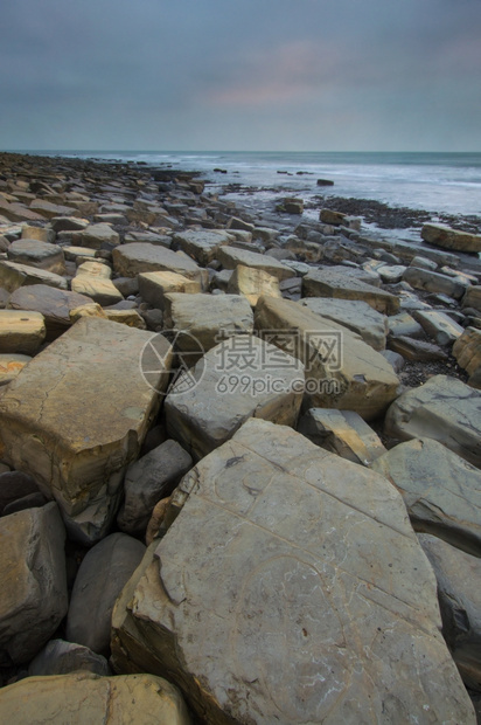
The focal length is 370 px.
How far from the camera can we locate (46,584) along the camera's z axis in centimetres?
119

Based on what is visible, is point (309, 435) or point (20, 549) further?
point (309, 435)

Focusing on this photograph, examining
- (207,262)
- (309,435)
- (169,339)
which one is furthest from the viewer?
(207,262)

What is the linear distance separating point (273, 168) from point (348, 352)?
4123cm

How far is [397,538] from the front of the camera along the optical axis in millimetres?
1206

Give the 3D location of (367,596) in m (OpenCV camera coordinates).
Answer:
(0.36, 0.66, 1.03)

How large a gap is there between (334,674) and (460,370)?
2976mm

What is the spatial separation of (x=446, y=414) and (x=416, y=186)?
2433cm

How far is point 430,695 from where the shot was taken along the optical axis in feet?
2.89

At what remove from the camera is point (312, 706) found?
2.73 feet

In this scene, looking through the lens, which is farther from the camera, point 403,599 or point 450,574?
point 450,574

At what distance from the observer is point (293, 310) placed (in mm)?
2783

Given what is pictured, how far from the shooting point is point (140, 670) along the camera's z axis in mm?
1044

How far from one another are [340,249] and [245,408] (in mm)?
5746

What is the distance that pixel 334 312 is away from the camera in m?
3.23

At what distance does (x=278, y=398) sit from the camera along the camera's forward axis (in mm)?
1854

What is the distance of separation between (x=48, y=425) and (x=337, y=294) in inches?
123

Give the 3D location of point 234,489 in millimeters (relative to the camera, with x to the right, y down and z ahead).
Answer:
(-23, 449, 1300)

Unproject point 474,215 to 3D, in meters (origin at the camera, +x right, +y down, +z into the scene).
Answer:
(7.76, -4.86, 12.16)

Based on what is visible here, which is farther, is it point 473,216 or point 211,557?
point 473,216

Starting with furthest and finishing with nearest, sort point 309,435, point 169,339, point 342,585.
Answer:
point 169,339, point 309,435, point 342,585

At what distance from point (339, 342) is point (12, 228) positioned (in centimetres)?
423

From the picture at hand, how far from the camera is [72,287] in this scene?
2979mm
